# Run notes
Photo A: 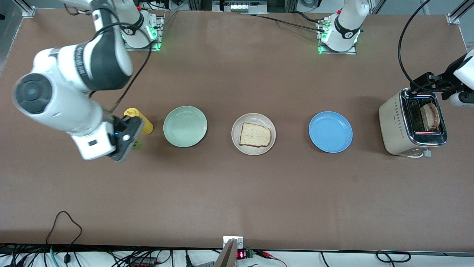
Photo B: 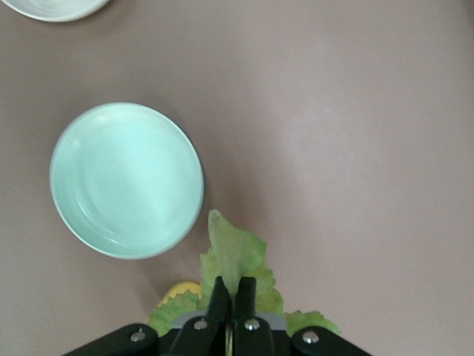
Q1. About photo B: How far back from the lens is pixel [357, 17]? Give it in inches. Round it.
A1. 17 inches

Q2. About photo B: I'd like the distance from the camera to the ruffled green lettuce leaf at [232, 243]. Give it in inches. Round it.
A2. 6 inches

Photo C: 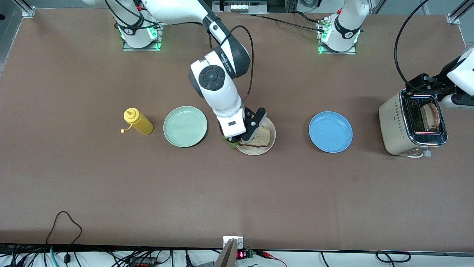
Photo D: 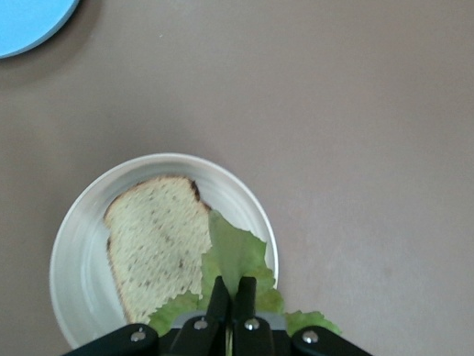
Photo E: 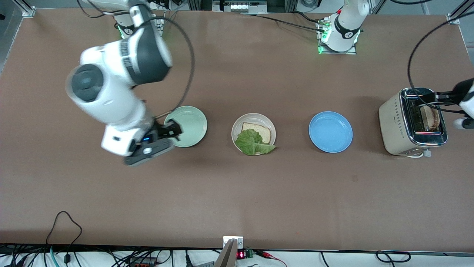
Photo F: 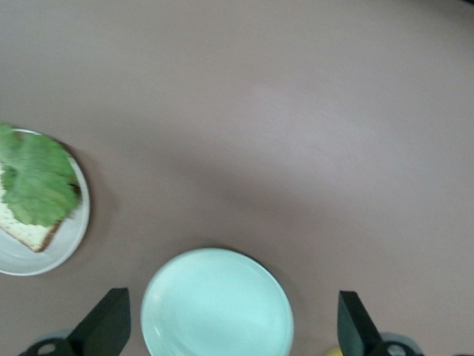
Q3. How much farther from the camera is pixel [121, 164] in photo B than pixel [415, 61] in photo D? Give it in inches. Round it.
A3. 5 inches

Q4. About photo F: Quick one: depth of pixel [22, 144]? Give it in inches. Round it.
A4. 19 inches

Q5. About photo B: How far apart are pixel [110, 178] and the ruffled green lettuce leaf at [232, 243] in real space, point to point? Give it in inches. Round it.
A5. 14 inches

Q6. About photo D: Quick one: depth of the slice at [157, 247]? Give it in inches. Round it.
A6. 13 inches

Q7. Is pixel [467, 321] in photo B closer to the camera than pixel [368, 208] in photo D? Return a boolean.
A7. False

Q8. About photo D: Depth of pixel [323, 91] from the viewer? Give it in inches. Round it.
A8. 14 inches

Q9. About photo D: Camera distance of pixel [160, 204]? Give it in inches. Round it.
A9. 13 inches

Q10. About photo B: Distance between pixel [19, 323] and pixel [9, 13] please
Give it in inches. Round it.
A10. 17 inches

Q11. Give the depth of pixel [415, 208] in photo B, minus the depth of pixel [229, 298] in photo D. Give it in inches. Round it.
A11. 12 inches

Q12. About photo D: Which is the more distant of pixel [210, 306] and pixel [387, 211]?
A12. Pixel [387, 211]

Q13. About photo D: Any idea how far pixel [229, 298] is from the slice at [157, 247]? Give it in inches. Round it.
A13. 8 inches

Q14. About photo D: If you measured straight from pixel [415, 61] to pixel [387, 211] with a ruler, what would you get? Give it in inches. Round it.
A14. 6 inches

